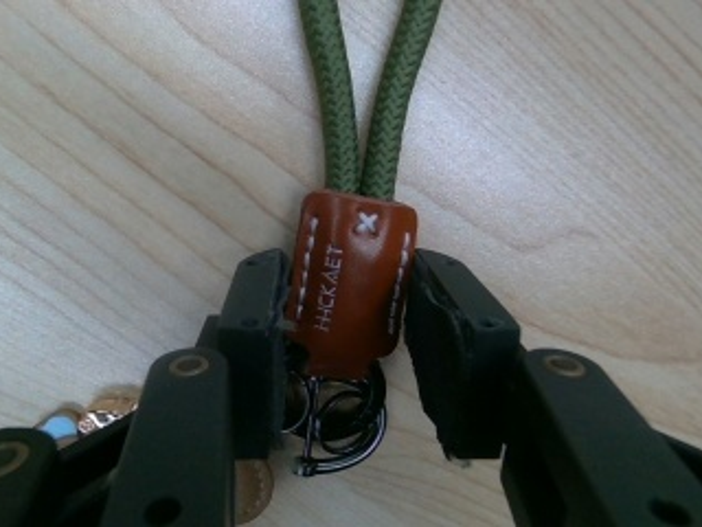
What's your best estimate of how long the brown tag near column 356, row 236 is?
A: 1.3 inches
B: 0.7 inches
Answer: A
Would the brown tag near column 356, row 236 make it through a 1.4 inches-wide passage?
A: Yes
B: No
Answer: A
